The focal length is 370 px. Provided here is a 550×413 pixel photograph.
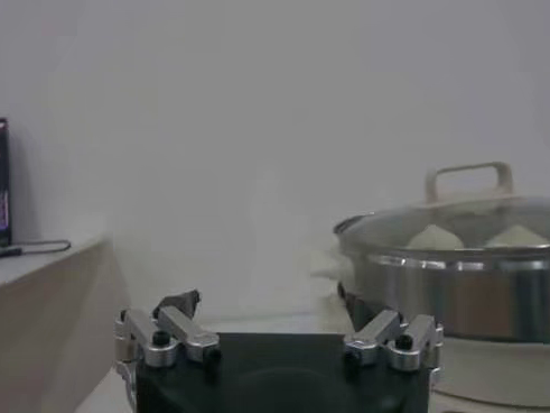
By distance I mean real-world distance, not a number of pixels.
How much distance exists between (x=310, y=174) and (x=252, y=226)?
0.15m

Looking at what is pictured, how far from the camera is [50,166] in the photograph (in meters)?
0.75

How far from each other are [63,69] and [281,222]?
55.1cm

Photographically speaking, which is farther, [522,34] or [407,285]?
[522,34]

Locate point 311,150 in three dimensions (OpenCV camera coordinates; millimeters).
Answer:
(71, -108, 725)

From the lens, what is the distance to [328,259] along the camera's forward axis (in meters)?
0.41

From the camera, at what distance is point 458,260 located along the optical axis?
29.8 cm

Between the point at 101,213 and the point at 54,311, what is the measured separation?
24.4cm

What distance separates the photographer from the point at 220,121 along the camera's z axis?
73.1cm

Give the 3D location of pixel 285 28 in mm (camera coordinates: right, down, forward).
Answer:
(19, -342, 712)

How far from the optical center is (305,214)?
28.91 inches

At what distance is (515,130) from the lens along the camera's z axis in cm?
68.1

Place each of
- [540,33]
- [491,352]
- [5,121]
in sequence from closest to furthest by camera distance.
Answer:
[491,352] → [540,33] → [5,121]

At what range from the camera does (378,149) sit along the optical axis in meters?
0.72

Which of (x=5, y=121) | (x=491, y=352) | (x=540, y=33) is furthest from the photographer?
(x=5, y=121)

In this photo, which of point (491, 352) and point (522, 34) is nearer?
point (491, 352)

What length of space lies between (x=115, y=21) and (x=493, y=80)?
73.1cm

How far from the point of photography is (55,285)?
77.0cm

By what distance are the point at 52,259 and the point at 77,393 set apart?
42.5 centimetres

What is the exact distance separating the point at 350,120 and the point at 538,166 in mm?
347

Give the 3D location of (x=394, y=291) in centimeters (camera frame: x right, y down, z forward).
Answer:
(10.6, 7.5, 33.1)

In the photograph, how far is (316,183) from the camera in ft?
2.39
